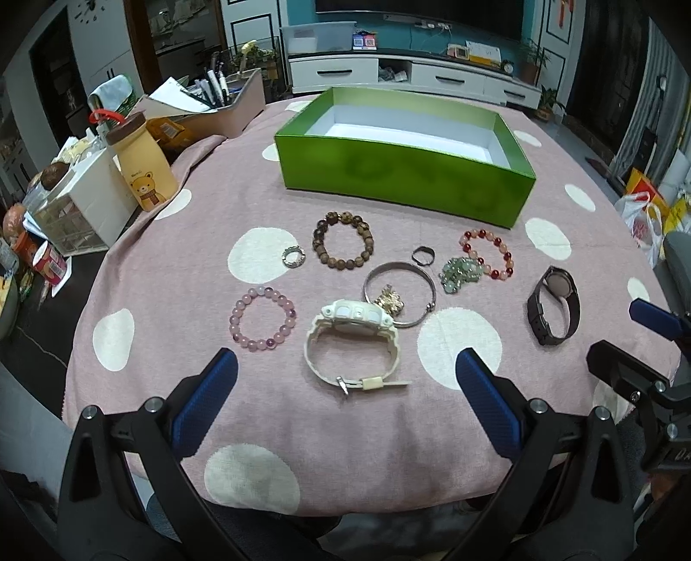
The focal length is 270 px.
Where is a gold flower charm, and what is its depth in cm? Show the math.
Pixel: (389, 300)
Endpoints: (381, 293), (402, 309)
Span in the image = sqrt((402 - 381)**2 + (309 - 293)**2) = 26 px
Real span ~ 2.1 cm
Depth = focal length * real span / span in the image = 270 * 2.1 / 26 = 21.8 cm
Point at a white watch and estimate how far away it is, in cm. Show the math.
Pixel: (349, 316)
Endpoints: (346, 300), (359, 389)
Span in the image = sqrt((359 - 346)**2 + (389 - 300)**2) = 90 px
Real span ~ 5.8 cm
Depth = focal length * real span / span in the image = 270 * 5.8 / 90 = 17.4 cm
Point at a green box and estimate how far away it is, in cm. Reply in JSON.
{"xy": [421, 150], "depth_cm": 22.0}
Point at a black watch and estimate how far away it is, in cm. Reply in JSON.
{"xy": [557, 281], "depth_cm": 19.5}
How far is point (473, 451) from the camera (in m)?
0.14
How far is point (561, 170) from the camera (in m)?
0.35
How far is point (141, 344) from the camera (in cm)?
18.8
